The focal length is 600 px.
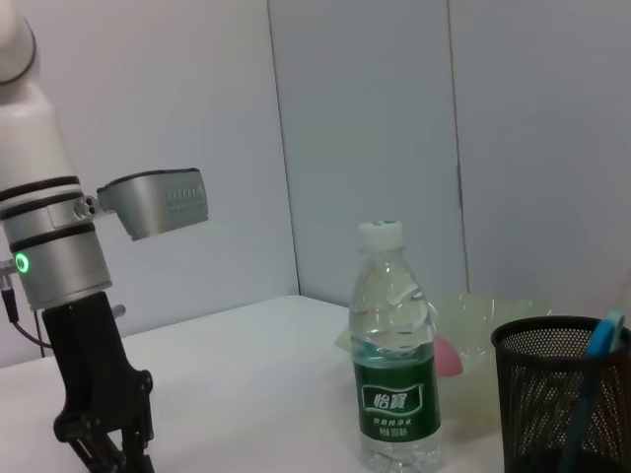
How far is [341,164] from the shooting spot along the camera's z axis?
854mm

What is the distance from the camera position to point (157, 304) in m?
0.905

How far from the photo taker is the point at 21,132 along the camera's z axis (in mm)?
394

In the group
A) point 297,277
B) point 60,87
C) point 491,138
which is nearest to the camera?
point 491,138

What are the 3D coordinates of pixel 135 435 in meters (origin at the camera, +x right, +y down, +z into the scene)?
(-0.129, 0.136, 0.415)

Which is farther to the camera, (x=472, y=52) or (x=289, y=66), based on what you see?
(x=289, y=66)

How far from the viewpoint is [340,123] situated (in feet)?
2.749

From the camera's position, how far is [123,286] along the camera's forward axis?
87.5 centimetres

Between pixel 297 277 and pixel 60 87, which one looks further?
pixel 297 277

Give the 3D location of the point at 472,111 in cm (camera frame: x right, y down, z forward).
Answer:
(15.9, -13.4, 63.4)

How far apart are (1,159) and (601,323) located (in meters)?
0.389

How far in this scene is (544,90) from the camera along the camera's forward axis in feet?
1.827

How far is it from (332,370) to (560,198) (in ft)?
0.964

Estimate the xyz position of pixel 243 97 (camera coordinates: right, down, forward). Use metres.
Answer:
(-0.124, -0.222, 0.940)

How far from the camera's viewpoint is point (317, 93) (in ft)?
2.856

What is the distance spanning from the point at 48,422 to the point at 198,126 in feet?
1.561

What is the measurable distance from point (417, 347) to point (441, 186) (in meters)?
0.319

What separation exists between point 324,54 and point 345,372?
44.8 centimetres

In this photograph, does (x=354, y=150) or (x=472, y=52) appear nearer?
(x=472, y=52)

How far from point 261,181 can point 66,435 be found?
62.7 centimetres

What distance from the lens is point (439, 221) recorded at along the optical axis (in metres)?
0.708

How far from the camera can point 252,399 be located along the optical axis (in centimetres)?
59.9

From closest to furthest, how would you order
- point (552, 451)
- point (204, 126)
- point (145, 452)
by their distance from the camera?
point (552, 451) < point (145, 452) < point (204, 126)
